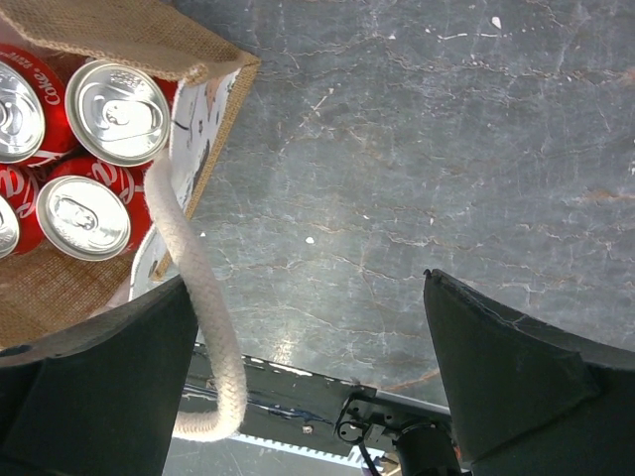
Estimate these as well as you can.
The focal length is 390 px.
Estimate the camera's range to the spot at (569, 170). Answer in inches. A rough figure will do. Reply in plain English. From where the picture was taken, the spot at (569, 170) is about 13 inches away.
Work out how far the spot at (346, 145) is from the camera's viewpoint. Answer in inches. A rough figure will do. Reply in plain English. From the lens, the spot at (346, 145) is about 13 inches away.
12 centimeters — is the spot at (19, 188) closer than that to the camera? no
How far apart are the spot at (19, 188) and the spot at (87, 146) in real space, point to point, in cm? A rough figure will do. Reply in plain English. From the spot at (19, 188) to the spot at (87, 146) it is 6 centimeters.
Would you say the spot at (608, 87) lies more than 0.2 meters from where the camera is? yes
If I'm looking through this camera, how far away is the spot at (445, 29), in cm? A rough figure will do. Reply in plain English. The spot at (445, 29) sits 29 centimeters from the camera.
